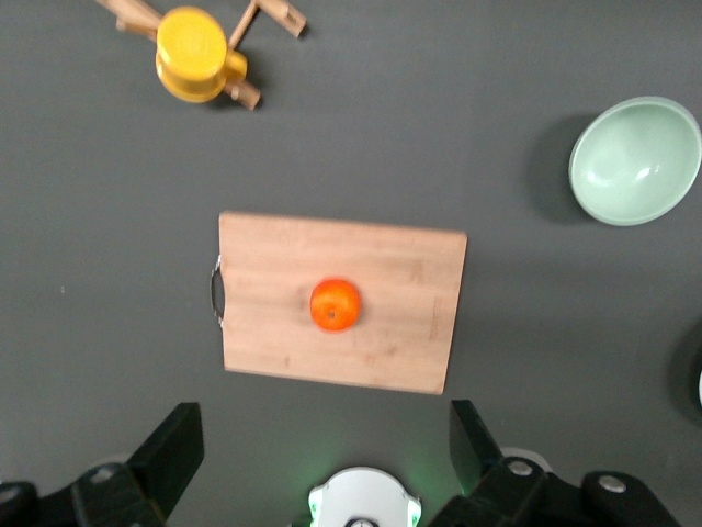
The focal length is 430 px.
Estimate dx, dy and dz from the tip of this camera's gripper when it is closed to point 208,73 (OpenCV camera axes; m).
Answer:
(-0.139, -0.263, 0.271)

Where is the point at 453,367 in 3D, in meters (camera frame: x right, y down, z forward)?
(0.145, 0.145, 0.621)

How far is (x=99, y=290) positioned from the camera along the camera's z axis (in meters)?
0.638

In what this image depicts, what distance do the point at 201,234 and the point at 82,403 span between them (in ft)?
1.249

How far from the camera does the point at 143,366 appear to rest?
0.672 m

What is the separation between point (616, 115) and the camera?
0.474 m

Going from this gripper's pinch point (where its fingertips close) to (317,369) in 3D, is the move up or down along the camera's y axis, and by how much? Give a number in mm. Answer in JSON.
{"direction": "down", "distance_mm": 87}

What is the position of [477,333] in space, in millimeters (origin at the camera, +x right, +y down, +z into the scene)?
(175, 92, 603)

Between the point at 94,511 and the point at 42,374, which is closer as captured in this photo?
the point at 94,511

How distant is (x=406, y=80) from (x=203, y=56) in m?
0.232

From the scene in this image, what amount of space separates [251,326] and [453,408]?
0.509 meters

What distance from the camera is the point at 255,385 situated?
66.2 cm

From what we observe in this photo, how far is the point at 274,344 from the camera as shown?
62.3 cm

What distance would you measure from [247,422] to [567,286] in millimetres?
525

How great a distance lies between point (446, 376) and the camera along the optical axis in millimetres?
626

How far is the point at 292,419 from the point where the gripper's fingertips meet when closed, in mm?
549

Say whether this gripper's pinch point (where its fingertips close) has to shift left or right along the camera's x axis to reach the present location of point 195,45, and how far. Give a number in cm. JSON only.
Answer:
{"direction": "left", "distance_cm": 15.0}

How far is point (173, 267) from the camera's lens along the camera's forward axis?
2.019ft

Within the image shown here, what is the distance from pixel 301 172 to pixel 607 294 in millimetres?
441

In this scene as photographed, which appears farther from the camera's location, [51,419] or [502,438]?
[51,419]

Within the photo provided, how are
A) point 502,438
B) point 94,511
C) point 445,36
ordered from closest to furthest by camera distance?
point 94,511 < point 445,36 < point 502,438

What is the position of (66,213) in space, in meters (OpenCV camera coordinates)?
(-0.414, -0.078, 0.605)

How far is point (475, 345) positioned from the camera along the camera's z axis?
60.8 cm

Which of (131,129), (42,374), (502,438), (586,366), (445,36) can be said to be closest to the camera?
(445,36)

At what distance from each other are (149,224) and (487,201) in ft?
1.525

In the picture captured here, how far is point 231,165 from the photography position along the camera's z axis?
564 mm

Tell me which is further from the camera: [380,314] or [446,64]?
[380,314]
